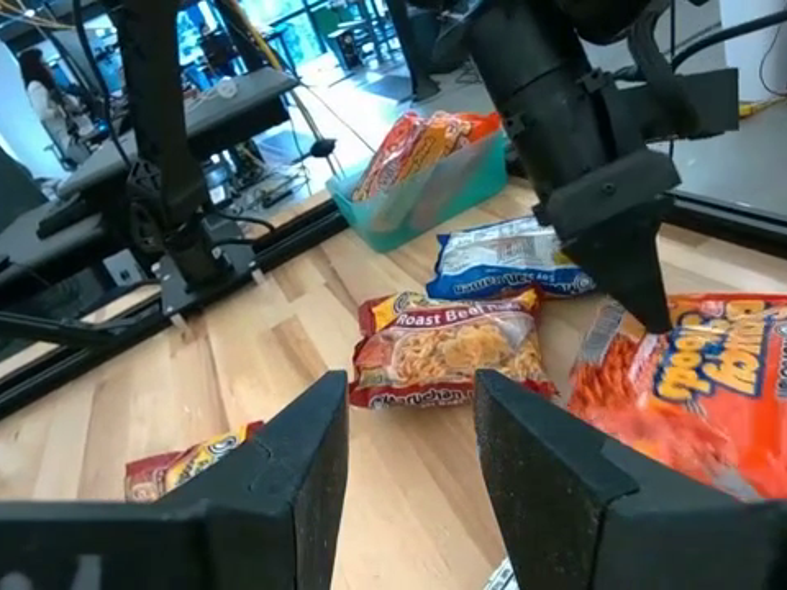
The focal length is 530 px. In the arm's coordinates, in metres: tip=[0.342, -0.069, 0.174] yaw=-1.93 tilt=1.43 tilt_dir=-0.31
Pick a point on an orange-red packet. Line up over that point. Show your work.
Orange-red packet: pixel (733, 385)
Spot straight below the gripper: below the picture
Error right in the picture: about 0.118 m
Error up in the picture: about 0.110 m
Picture right, in the arm's axes = (cos(yaw), sin(yaw)) = (cos(-1.93), sin(-1.93)) = (-0.352, -0.936)
Picture up, in the arm's axes = (-sin(yaw), cos(yaw)) = (0.936, -0.352)
Move = error right * picture right + error up * picture up = 0.118 * (-0.352, -0.936) + 0.110 * (0.936, -0.352) = (0.061, -0.149) m
New position = tip + move = (0.342, -0.069) + (0.061, -0.149) = (0.403, -0.218) m
Distance to move = sqrt(0.061^2 + (-0.149)^2) = 0.161 m
Lined up already (within 0.02 m)? 0.161 >= 0.02, so no
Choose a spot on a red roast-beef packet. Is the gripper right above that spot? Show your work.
Red roast-beef packet: pixel (456, 343)
Spot straight below the gripper: below the picture
Error right in the picture: about -0.001 m
Error up in the picture: about 0.194 m
Picture right, in the arm's axes = (cos(yaw), sin(yaw)) = (cos(-1.93), sin(-1.93)) = (-0.352, -0.936)
Picture up, in the arm's axes = (-sin(yaw), cos(yaw)) = (0.936, -0.352)
Move = error right * picture right + error up * picture up = -0.001 * (-0.352, -0.936) + 0.194 * (0.936, -0.352) = (0.182, -0.067) m
New position = tip + move = (0.342, -0.069) + (0.182, -0.067) = (0.524, -0.136) m
Distance to move = sqrt(0.182^2 + (-0.067)^2) = 0.194 m
Lined up (within 0.02 m)? 0.194 >= 0.02, so no
